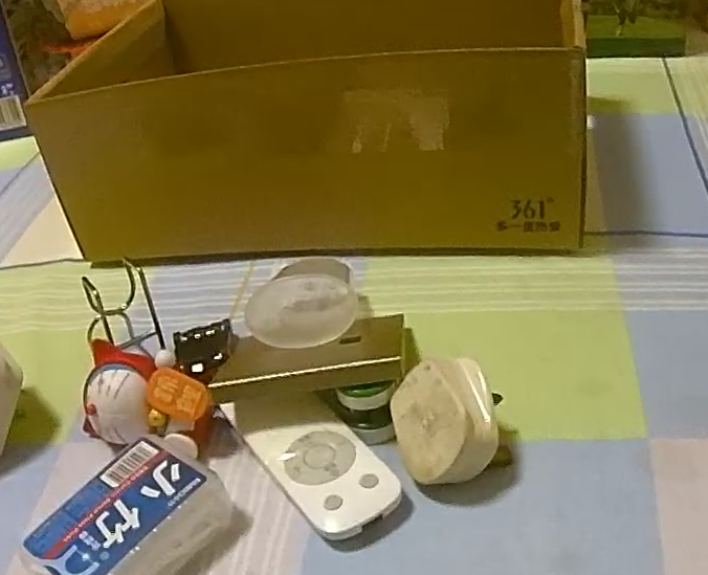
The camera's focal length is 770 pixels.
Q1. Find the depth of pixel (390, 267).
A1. 46.8 centimetres.

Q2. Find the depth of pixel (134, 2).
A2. 66.4 centimetres.

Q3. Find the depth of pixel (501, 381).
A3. 37.5 centimetres.

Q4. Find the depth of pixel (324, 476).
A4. 32.3 centimetres.

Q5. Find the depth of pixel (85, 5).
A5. 66.4 centimetres.

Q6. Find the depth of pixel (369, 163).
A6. 43.9 centimetres.

